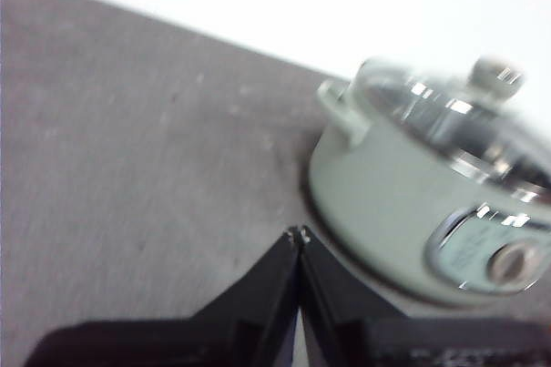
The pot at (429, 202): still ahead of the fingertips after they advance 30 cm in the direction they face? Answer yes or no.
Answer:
No.
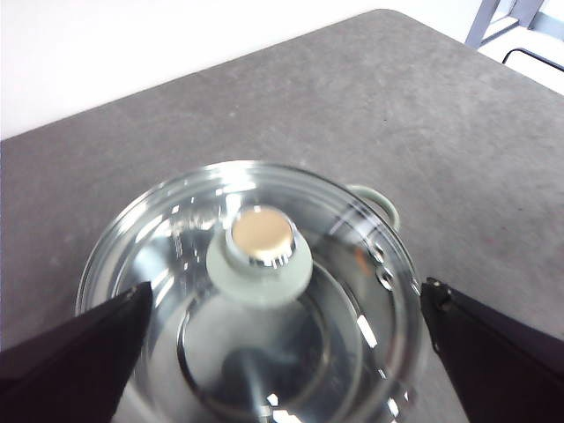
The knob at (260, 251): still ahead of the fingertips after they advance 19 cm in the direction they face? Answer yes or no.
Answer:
No.
